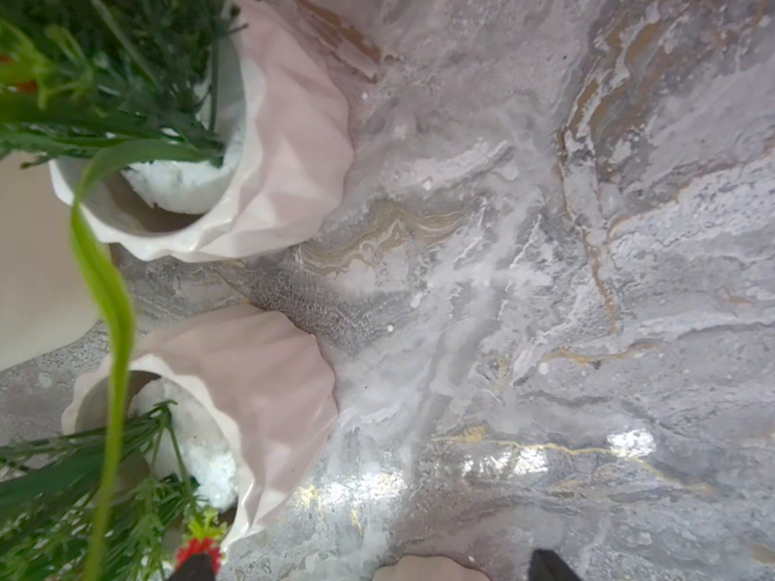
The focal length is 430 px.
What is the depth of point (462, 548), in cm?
22.3
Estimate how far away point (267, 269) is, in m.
0.219
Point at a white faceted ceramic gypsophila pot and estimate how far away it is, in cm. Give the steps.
Pixel: (264, 205)
Edges: (171, 255), (317, 61)
Size in the image = √((317 − 171)² + (255 − 61)²) = 243 px
True size ≈ 8.3 cm
Depth = focal length × true size / size in the image = 430 × 8.3 / 243 = 14.7 cm
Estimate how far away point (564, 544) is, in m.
0.207
